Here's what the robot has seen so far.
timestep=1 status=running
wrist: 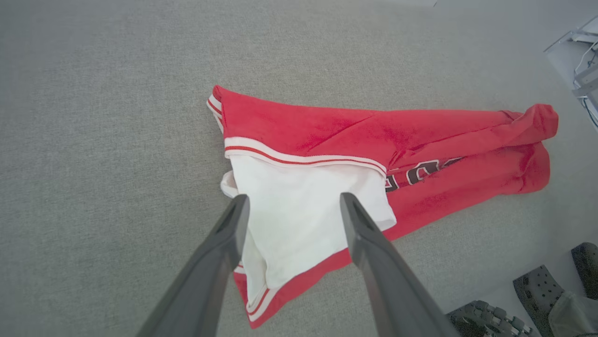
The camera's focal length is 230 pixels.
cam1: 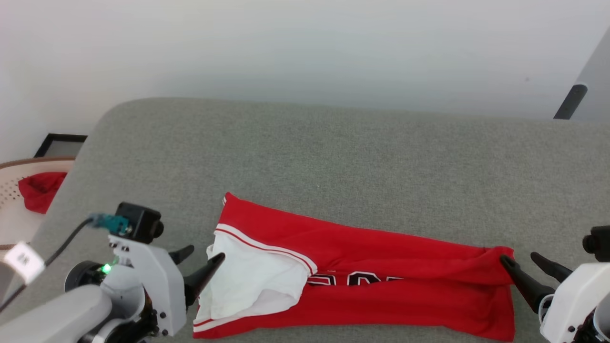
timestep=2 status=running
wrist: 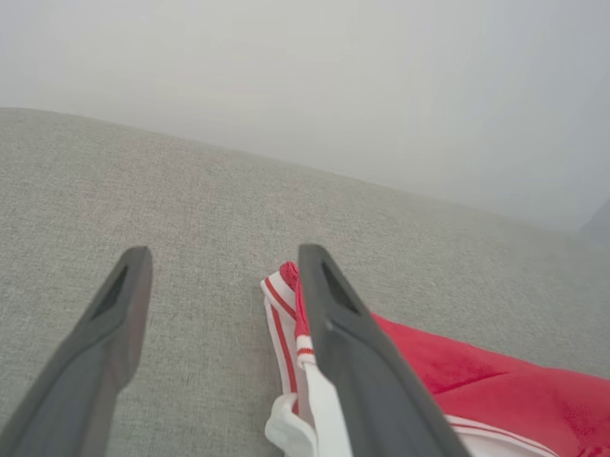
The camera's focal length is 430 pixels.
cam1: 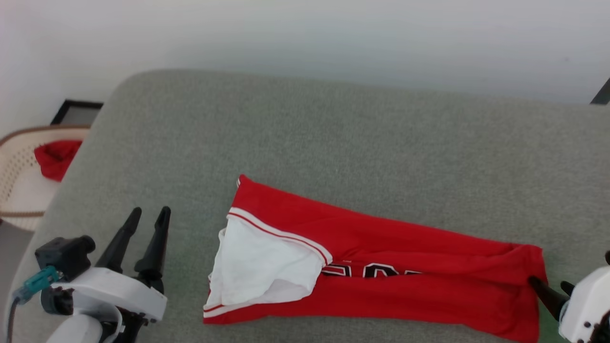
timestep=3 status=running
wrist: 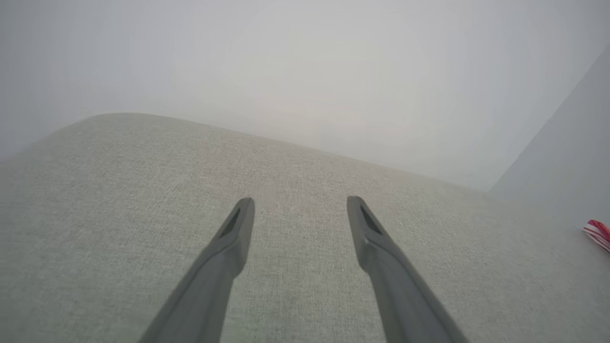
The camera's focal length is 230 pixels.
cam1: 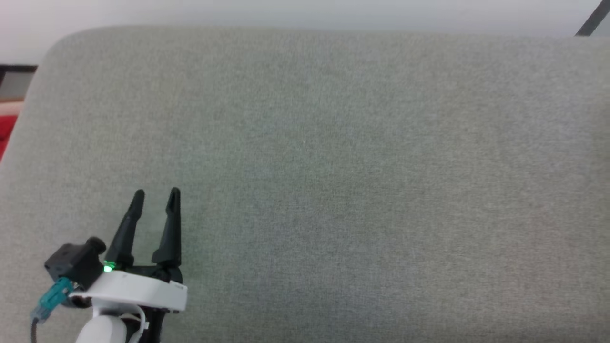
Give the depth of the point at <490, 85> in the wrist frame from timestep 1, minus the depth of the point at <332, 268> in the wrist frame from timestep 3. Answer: 188 millimetres
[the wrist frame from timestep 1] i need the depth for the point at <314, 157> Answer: ~218 millimetres
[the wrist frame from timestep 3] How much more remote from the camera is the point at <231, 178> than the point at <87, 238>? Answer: ~82 millimetres
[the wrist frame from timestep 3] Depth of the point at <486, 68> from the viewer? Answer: ~475 millimetres
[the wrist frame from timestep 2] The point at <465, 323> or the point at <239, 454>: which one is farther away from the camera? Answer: The point at <465, 323>
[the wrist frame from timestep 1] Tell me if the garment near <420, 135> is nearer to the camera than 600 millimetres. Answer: Yes
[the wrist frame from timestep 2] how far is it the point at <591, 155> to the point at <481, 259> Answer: ~433 millimetres
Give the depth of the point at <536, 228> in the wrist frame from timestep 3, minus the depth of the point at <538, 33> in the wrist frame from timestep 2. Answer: -246 millimetres
